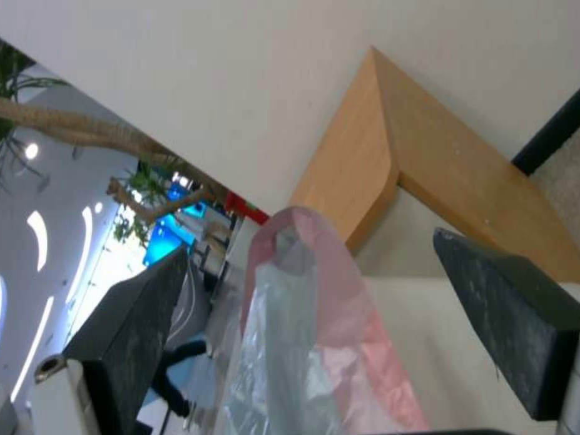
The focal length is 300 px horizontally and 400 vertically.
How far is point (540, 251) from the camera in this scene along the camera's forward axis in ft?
1.406

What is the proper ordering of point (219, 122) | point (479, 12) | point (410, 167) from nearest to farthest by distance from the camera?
1. point (410, 167)
2. point (479, 12)
3. point (219, 122)

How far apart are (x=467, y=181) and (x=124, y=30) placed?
70.8cm

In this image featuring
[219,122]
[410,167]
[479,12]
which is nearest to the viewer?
[410,167]

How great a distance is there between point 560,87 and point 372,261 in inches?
21.68

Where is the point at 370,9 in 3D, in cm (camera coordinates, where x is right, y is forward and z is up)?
(15.8, 58.8, 30.4)

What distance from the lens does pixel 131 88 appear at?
72.5 cm

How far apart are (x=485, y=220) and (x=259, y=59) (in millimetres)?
490

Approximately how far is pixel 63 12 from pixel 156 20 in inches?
8.47

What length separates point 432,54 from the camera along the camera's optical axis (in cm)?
61.6

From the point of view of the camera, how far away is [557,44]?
0.587m

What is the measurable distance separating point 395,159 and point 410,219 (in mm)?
62

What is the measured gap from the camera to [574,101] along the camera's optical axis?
2.060 ft

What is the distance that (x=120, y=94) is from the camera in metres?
0.737

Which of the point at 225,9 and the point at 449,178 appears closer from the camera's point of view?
the point at 449,178

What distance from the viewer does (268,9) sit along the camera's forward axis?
608mm

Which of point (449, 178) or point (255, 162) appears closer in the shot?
point (449, 178)

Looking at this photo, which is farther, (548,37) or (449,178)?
(548,37)

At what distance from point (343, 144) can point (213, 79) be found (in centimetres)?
34.4

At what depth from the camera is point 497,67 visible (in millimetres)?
616

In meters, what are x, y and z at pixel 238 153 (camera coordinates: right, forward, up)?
(-0.130, 0.776, 0.123)

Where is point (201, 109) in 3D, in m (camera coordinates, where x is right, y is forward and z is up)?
(-0.213, 0.729, 0.195)

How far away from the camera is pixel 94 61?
70.4 cm
